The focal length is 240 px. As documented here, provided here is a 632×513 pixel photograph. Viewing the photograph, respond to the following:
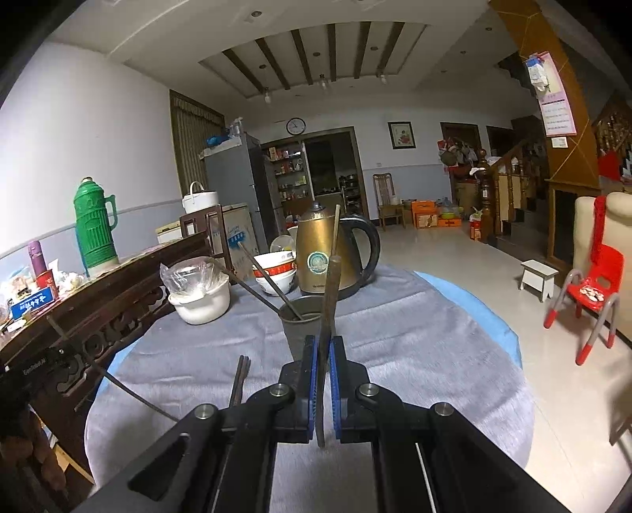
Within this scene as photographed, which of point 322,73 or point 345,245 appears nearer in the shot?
point 345,245

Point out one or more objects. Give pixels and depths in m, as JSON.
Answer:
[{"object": "dark utensil", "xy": [240, 379], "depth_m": 0.352}]

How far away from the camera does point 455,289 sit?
50.1 centimetres

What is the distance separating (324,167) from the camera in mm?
4643

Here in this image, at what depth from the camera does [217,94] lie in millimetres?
2630

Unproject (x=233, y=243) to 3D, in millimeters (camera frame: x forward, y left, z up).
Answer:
(2128, 798, 324)

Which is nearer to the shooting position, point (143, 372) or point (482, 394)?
point (482, 394)

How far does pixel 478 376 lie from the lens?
0.858 feet

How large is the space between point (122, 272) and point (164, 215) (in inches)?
71.42

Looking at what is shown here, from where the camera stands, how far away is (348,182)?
4.744 metres

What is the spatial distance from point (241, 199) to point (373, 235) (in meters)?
2.648

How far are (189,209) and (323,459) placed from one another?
2072 mm

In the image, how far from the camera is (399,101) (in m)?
3.658

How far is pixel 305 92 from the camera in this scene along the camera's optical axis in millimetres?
3356

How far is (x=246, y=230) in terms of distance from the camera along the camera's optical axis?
2524 mm

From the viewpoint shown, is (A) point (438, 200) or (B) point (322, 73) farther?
(A) point (438, 200)

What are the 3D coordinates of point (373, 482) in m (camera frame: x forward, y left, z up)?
(0.173, -0.053, -0.203)

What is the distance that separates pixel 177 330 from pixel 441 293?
66.0cm
